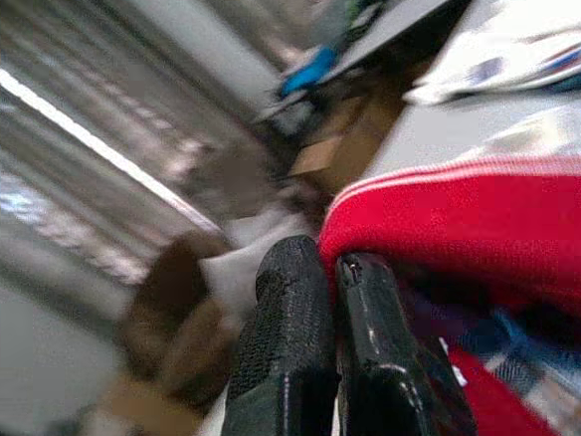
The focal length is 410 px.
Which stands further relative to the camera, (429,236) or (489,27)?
(489,27)

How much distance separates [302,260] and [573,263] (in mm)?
48

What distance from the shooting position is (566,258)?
0.071 meters

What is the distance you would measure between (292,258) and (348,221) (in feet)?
0.058

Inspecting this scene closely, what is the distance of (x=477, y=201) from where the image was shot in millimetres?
83

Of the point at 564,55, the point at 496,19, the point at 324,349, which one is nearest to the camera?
the point at 324,349

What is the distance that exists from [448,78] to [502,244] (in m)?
0.695

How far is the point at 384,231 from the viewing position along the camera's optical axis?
8.4cm

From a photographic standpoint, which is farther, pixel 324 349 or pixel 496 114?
pixel 496 114

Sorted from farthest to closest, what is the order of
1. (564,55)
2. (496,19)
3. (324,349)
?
(496,19) > (564,55) > (324,349)

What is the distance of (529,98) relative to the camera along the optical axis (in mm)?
523

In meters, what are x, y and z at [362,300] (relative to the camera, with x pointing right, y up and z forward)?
(0.012, -0.014, 0.067)

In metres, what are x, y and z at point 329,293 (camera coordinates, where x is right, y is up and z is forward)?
(0.007, -0.014, 0.073)

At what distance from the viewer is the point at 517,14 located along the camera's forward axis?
1.934 feet

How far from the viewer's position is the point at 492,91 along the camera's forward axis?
58.1 centimetres

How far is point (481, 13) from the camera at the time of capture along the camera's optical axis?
0.741 metres

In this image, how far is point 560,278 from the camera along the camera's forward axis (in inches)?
2.86

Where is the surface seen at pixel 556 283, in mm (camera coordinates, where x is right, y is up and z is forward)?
(49, -12, 74)

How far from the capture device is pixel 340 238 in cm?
8.7

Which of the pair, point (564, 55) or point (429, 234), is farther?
point (564, 55)

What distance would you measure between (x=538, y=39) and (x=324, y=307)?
62.1 cm

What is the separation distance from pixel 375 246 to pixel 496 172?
0.032 meters
